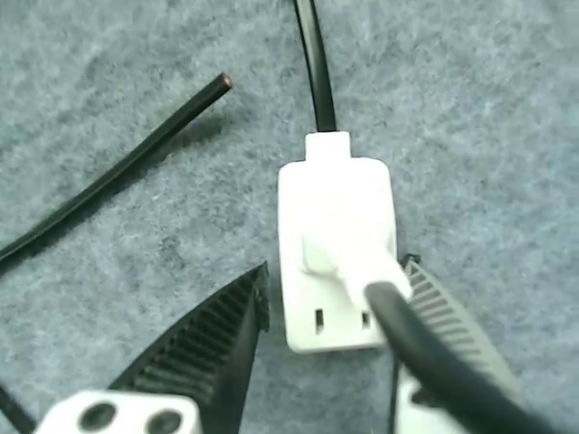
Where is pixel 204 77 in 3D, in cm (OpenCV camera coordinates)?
(-2.3, -3.8, 11.3)

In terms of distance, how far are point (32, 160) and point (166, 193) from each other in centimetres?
4.0

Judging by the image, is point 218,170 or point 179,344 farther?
point 218,170

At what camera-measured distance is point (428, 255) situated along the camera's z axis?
0.118 m

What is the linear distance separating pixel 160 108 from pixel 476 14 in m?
0.088

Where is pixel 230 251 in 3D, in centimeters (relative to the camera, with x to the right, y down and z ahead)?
(-1.7, 1.0, 12.0)

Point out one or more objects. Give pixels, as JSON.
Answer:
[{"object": "blurred black cable", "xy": [434, 362]}]

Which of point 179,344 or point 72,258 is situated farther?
point 72,258

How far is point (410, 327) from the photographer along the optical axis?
0.066m

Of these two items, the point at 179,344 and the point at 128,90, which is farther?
the point at 128,90

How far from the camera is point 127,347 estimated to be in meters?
0.127

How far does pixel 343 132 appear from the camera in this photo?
0.344 ft

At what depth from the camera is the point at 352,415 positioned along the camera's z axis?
127mm

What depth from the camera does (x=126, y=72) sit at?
0.114 meters

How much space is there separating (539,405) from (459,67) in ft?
0.336

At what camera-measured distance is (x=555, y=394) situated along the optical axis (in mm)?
122

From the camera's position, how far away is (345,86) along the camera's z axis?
0.364 ft

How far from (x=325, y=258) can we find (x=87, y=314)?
81 mm
